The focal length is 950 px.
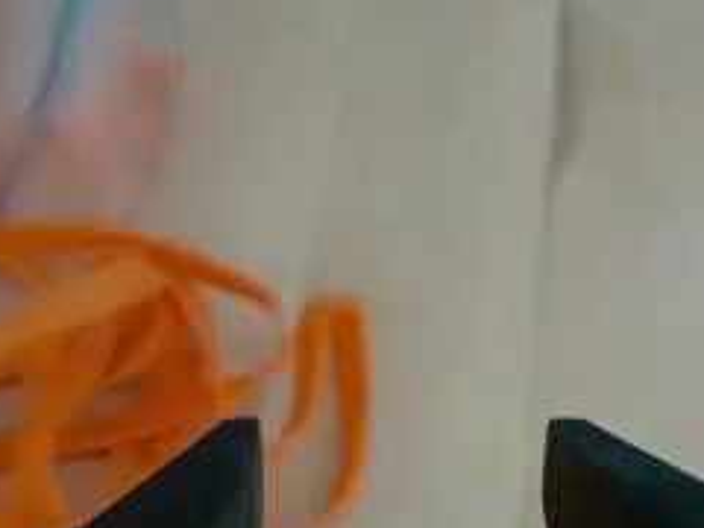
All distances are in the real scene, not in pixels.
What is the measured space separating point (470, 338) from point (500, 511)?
0.101ft

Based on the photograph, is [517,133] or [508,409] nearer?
[508,409]

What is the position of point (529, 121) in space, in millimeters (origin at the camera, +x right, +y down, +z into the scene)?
(35, -28, 193)

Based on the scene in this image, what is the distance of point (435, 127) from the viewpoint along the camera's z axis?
0.610ft

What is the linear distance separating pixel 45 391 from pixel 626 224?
0.115 m

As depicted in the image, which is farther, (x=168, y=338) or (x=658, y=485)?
(x=168, y=338)

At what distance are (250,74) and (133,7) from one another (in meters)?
0.025

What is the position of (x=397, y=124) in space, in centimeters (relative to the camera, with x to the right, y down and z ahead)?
(0.8, -2.6, 18.4)

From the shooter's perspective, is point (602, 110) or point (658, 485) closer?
point (658, 485)

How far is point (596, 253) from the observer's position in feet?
0.613

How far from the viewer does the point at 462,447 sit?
0.544 ft

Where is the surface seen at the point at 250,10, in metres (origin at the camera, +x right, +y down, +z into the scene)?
(-0.020, -0.048, 0.183)

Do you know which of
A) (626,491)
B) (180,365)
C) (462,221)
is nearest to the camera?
(626,491)

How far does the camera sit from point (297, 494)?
15.5 cm

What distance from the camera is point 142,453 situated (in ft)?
0.487

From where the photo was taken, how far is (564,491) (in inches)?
3.31

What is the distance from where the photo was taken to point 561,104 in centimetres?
19.6

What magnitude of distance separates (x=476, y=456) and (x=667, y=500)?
0.086 meters

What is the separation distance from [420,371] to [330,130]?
4.8 centimetres

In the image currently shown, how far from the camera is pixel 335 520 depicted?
0.155 meters

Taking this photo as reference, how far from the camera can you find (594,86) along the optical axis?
20.0 centimetres

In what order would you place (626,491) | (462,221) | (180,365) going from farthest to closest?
(462,221), (180,365), (626,491)

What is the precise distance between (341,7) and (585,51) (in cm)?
5.2
